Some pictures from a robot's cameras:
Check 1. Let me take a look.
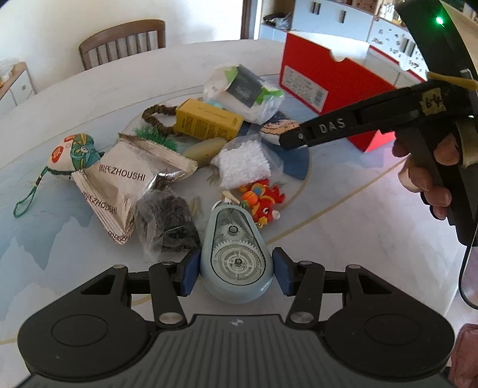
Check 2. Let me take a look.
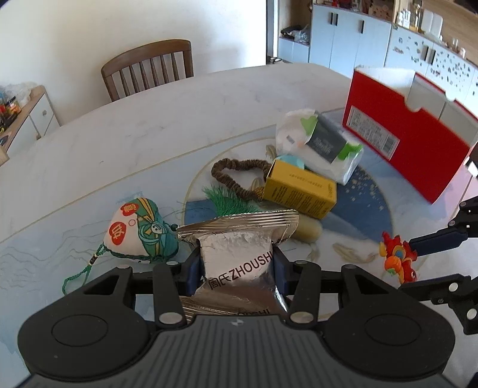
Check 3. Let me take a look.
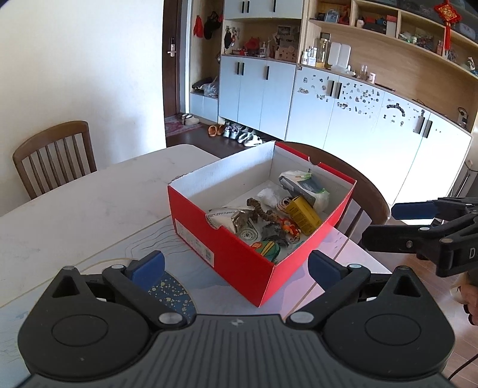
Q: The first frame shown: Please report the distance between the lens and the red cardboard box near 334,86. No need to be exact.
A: 25 cm.
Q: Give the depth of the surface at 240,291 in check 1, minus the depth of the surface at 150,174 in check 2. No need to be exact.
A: -16 cm.
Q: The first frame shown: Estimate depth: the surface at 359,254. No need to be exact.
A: 19 cm.
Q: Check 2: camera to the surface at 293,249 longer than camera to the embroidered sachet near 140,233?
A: Yep.
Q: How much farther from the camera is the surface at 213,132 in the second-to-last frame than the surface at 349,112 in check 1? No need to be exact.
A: 21 cm.
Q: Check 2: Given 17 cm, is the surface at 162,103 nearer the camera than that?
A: Nope.
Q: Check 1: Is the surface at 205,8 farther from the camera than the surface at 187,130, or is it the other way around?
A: The surface at 205,8.
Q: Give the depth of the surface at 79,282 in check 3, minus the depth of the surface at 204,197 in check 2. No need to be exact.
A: -18 cm.
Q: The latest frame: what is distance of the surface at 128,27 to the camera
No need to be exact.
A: 83 cm.
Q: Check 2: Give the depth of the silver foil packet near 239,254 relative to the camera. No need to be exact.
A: 13 cm.
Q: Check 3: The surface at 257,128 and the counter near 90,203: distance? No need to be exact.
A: 214 cm.
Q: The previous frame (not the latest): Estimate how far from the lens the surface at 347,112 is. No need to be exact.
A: 32 cm.
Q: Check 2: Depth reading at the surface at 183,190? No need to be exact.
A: 25 cm.
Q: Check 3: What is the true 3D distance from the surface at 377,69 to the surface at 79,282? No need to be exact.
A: 221 cm.
